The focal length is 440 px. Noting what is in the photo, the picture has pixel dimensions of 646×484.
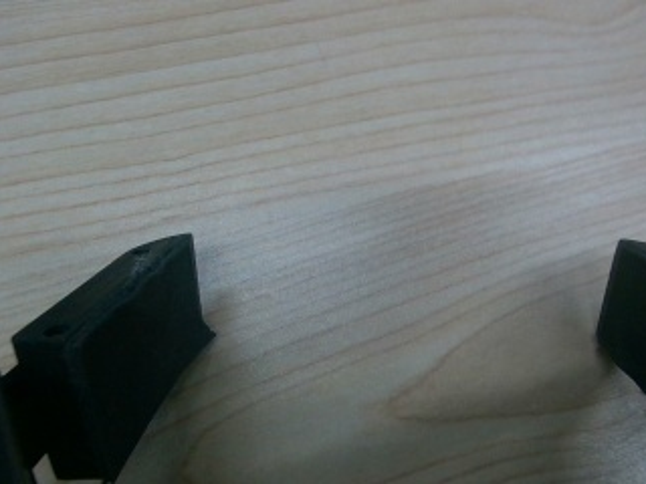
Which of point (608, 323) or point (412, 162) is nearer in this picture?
point (608, 323)

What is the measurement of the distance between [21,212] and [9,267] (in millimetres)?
15

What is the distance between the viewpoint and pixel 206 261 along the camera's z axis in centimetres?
11.0

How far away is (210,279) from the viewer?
108 mm

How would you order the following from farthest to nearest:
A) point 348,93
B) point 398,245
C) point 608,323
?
1. point 348,93
2. point 398,245
3. point 608,323

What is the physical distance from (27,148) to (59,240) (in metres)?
0.033

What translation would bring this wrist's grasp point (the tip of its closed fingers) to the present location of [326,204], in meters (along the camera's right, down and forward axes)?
(-0.018, -0.017, 0.001)

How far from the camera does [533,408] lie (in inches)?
3.51

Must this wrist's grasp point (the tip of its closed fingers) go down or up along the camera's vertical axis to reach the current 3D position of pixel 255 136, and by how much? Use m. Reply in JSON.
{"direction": "up", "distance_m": 0.037}

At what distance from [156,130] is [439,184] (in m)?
0.080

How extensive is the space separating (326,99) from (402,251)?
5.2cm

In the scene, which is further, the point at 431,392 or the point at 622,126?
the point at 622,126

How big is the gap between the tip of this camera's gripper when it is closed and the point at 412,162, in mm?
30

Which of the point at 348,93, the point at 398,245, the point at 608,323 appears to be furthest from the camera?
the point at 348,93

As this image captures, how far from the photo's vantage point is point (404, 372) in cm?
9.5

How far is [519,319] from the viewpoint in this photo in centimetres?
9.7

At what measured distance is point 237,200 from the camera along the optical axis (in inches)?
4.57

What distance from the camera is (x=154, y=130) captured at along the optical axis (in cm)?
12.8

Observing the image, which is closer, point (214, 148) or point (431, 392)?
point (431, 392)

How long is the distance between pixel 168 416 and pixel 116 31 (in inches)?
4.77

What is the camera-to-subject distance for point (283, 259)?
0.355 ft

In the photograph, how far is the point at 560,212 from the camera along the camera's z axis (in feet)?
0.354

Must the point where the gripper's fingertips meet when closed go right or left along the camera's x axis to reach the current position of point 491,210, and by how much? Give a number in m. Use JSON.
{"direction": "right", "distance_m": 0.024}

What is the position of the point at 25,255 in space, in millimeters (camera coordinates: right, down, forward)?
(-73, 3, 113)

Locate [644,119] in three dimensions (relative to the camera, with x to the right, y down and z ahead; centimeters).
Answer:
(9.3, -3.6, 11.9)

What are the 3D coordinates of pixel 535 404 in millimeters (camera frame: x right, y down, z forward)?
(45, 35, 89)
